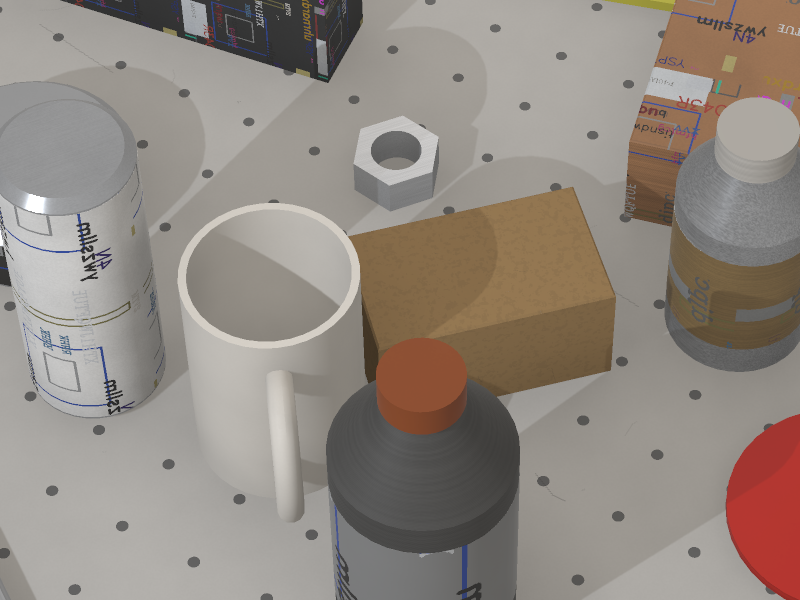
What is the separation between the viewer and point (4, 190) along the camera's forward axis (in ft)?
3.353

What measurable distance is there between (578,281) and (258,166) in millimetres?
167

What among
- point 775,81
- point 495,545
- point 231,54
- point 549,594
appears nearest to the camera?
point 495,545

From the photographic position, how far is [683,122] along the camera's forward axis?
1143mm

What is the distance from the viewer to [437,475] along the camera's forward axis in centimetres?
96.7

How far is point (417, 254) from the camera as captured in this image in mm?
1105

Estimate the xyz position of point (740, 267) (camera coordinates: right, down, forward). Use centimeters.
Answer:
(12.6, -1.2, 107.8)

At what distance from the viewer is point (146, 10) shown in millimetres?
1233

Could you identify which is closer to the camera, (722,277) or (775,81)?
(722,277)

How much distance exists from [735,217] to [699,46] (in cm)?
12.4

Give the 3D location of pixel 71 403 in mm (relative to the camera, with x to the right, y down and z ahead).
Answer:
(-125, 39, 1112)

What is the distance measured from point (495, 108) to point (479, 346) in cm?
15.3

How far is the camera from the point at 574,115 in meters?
1.210

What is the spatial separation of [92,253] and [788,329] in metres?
0.272

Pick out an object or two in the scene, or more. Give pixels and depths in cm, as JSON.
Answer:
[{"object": "nut", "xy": [394, 145], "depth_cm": 119.2}]

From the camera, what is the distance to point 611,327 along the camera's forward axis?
43.62 inches

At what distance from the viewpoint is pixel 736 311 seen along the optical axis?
1.099 m

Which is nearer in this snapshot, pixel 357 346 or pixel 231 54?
pixel 357 346
